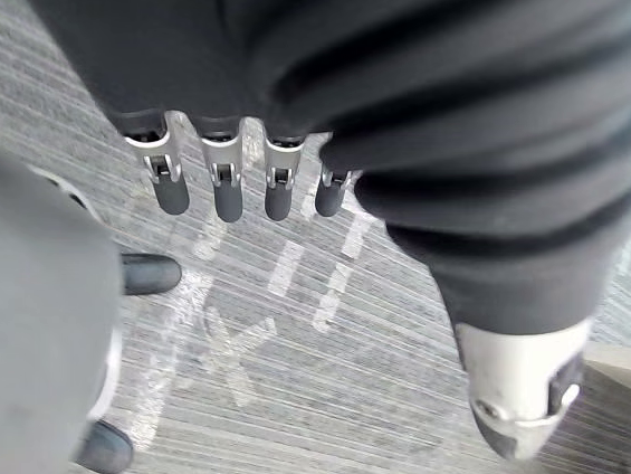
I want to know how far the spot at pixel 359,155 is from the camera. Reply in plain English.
That's 0.066 metres.
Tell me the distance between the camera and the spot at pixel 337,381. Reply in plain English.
I'd estimate 0.610 metres.
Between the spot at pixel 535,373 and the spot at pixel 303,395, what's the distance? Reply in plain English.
That's roughly 0.572 metres.
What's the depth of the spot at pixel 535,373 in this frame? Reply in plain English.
Approximately 0.081 metres.
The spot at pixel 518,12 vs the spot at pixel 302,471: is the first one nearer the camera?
yes
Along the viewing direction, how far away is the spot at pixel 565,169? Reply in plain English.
0.054 metres from the camera.
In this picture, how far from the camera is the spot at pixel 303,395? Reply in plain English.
Looks like 0.590 metres.
